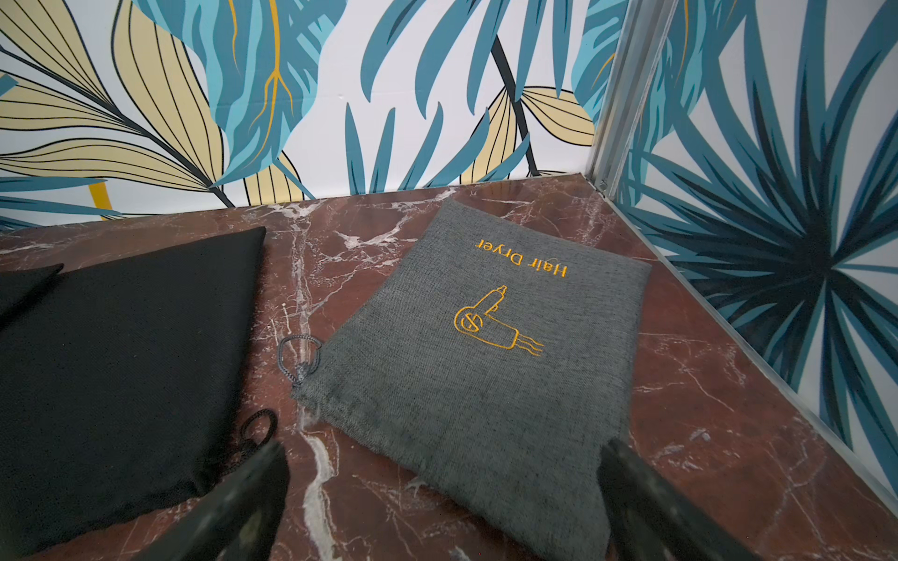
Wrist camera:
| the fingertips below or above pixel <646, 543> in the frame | Above. |
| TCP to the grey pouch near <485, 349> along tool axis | 0.13 m. |
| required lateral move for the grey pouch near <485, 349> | Right. |
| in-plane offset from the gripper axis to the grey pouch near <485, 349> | 0.03 m to the right, then 0.06 m down. |
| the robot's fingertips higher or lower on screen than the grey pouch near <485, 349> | Lower. |
